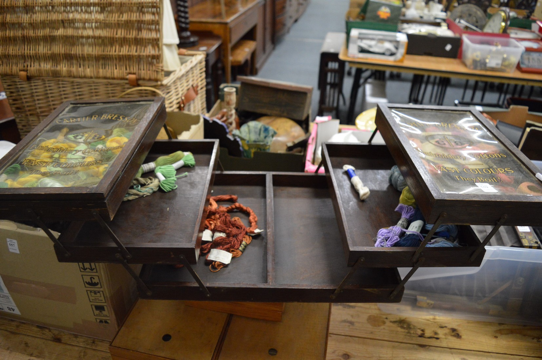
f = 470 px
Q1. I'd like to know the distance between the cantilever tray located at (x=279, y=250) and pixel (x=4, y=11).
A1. About 101.6 cm

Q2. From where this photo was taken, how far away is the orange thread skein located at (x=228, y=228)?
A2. About 92.0 cm

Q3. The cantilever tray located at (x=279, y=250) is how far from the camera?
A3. About 89.2 cm

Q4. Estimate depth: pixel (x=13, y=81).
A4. About 133.3 cm

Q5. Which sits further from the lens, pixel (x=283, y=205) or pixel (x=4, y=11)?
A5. Pixel (x=4, y=11)

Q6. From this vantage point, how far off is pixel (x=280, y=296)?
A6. About 80.3 cm

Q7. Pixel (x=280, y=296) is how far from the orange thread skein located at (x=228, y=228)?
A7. About 18.5 cm

